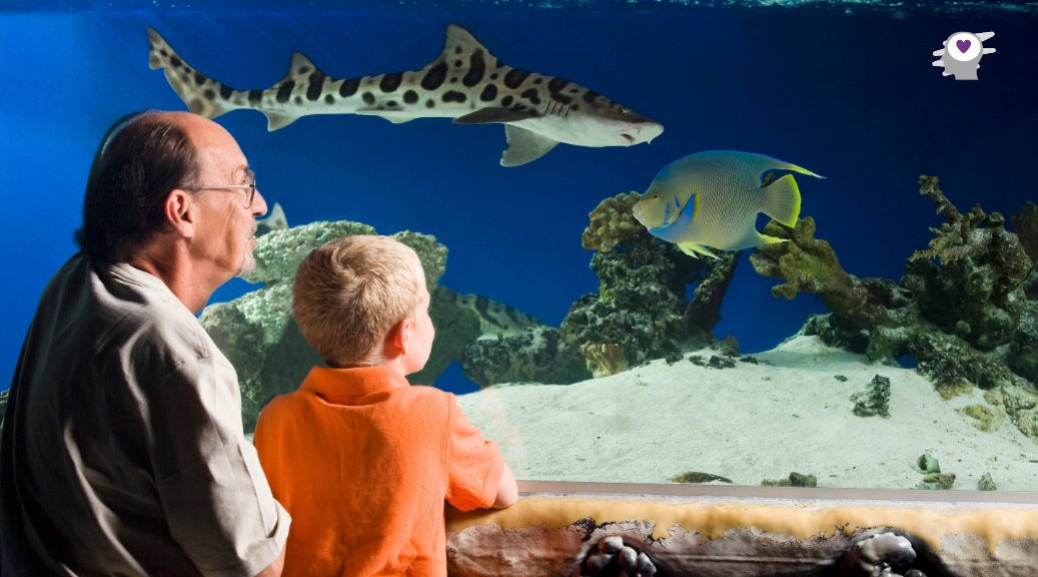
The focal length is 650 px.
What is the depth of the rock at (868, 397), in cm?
271.3
